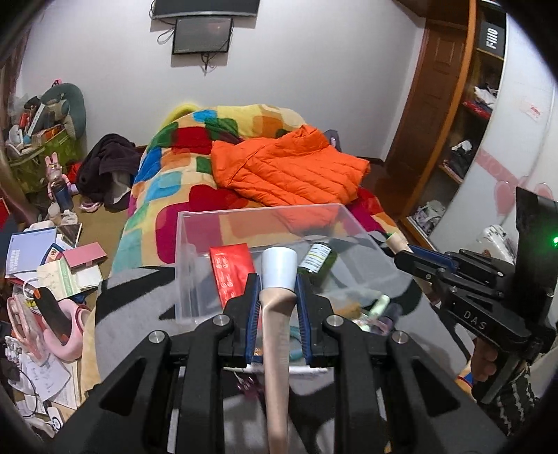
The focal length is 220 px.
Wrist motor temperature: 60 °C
Query: From where this photo was taken, how far away is point (435, 331)? Report lengths in cm. A rough figure will do. Reply in plain English.
Result: Estimated at 25 centimeters.
Query: Tell me how far into the scene point (392, 87) sits, measured from the camera. Report lengths in cm. A rough figure will do. Reply in plain English.
Result: The depth is 170 centimeters.
Query: Please tell me the depth of the white-capped beige tube at (276, 314) as seen from the camera. Report lengths in cm. A rough figure will do. Reply in plain English.
Result: 11 centimeters or so.
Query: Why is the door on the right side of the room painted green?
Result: It isn't green; it's brown.
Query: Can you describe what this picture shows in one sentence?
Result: A bedroom with a pale open bin of assorted items on a bed, a colourful patchwork blanket and a puffy orange garment behind it, and black robot parts in the foreground and at the right.
Query: Point (392, 87) and the white-capped beige tube at (276, 314): distance? Report lengths in cm. A rough figure will do. Reply in plain English.
Result: Estimated: 252 centimeters.
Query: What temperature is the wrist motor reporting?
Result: The wrist motor is reporting 60 °C.
